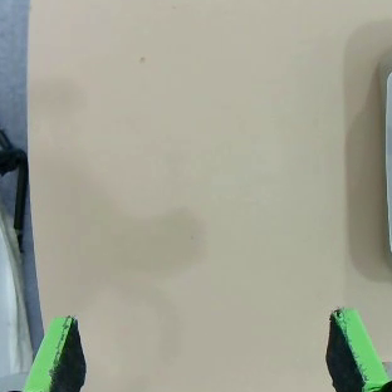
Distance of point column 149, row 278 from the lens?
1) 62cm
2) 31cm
2
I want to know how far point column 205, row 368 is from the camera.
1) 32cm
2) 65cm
1
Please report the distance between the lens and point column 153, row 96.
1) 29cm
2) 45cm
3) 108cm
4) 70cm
1
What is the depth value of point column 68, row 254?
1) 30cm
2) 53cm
1
